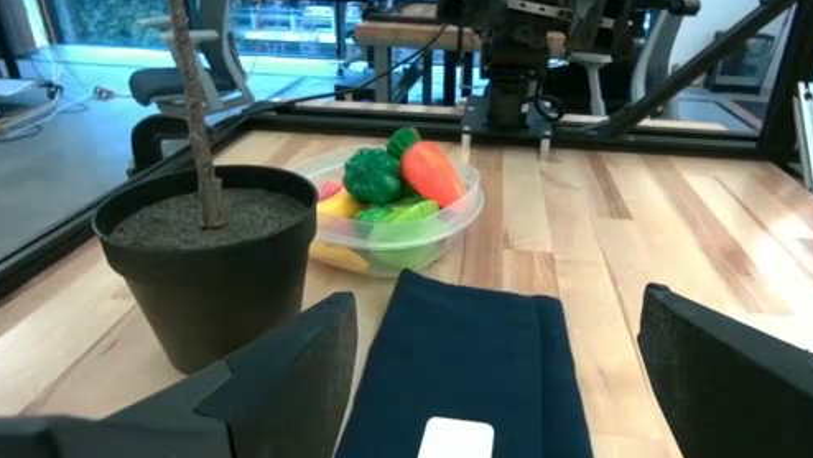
- sideways offset of the orange toy carrot from fingertips: 0.026 meters to the left.
- L/R of the produce located at (371, 180) w.r.t. gripper: Left.
- lens-to-produce located at (371, 180) distance: 0.443 meters.
